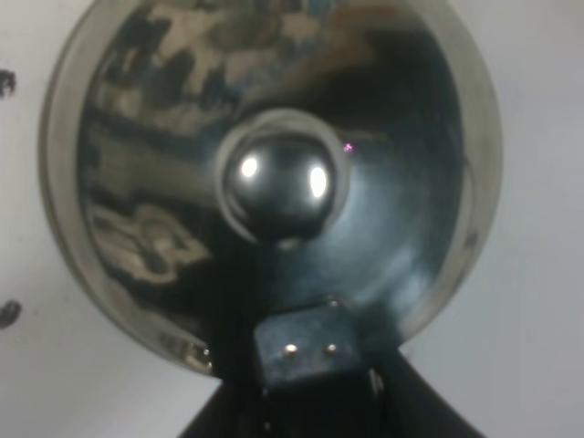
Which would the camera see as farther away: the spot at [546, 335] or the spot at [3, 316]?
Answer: the spot at [546, 335]
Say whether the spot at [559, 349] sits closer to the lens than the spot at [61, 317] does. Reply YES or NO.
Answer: NO
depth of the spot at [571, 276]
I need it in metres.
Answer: around 0.291m
